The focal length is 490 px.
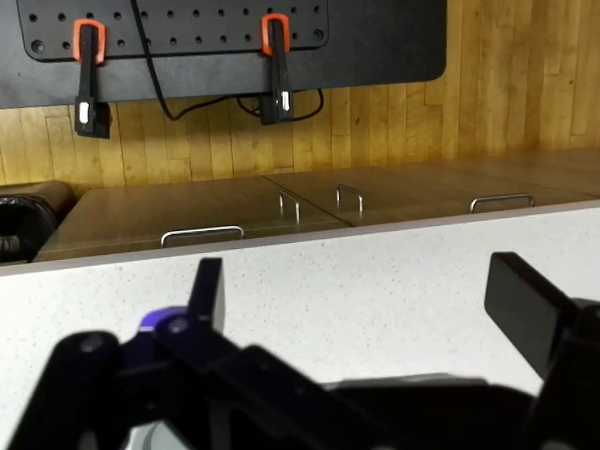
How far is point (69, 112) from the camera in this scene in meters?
1.22

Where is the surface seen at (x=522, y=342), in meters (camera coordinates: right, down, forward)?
(0.063, 0.033, 0.145)

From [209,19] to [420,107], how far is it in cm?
109.7

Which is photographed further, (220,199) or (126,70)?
(220,199)

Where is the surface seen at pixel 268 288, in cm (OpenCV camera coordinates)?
(-3.4, 6.8, 52.8)

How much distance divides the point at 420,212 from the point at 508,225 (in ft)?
0.60

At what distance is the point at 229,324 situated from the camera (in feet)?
1.72

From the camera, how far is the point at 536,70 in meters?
1.58

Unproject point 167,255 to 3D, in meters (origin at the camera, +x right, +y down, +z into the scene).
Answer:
(-0.136, 0.032, 0.492)

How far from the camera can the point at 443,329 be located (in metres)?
0.61

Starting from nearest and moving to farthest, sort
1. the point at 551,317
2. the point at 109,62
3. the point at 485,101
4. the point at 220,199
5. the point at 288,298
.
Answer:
the point at 551,317
the point at 109,62
the point at 288,298
the point at 220,199
the point at 485,101

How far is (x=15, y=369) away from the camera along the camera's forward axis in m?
0.47

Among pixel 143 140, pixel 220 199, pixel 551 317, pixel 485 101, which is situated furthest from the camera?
pixel 485 101

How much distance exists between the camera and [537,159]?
143.9cm

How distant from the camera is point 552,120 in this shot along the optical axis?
163.7 cm

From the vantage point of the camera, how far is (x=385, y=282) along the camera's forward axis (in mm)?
569

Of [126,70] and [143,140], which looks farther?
[143,140]

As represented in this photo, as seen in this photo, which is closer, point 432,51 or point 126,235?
point 432,51

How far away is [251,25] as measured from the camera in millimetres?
511

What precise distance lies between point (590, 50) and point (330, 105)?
34.64 inches

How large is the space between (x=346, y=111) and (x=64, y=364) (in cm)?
138.5

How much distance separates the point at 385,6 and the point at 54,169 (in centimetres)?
100.8

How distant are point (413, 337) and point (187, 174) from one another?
0.91m
